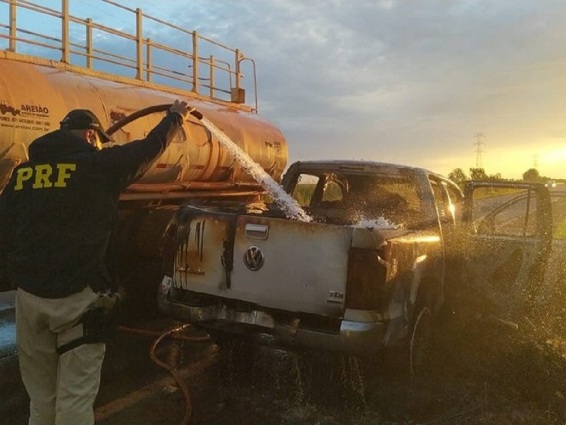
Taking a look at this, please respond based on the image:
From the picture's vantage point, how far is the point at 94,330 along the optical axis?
281 centimetres

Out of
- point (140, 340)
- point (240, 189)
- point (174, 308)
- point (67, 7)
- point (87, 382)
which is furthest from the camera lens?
point (240, 189)

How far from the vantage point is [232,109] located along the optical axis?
10.1m

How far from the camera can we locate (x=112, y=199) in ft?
9.51

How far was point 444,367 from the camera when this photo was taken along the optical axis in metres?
5.19

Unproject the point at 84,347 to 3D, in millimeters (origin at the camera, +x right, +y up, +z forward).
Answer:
(-1029, -700, 2807)

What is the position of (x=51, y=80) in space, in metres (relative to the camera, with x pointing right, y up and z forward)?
(-2.60, 1.49, 6.11)

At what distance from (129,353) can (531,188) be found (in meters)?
4.99

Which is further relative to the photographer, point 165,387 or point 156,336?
point 156,336

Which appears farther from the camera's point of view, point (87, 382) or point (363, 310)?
point (363, 310)

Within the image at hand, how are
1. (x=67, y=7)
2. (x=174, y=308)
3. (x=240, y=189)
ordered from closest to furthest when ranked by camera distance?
(x=174, y=308), (x=67, y=7), (x=240, y=189)

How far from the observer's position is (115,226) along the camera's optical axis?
118 inches

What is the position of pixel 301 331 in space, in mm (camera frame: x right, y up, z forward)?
(139, -879, 4012)

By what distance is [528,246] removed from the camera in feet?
20.8

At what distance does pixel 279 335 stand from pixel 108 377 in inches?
68.3

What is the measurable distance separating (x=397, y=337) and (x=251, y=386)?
4.51ft

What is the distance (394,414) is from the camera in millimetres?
4197

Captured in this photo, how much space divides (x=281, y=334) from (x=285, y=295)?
1.01ft

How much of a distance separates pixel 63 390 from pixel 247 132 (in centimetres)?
735

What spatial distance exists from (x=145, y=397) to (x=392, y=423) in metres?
1.95

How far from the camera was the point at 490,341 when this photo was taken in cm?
555

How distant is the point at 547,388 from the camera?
4.54 m

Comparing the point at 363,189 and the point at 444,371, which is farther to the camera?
the point at 363,189
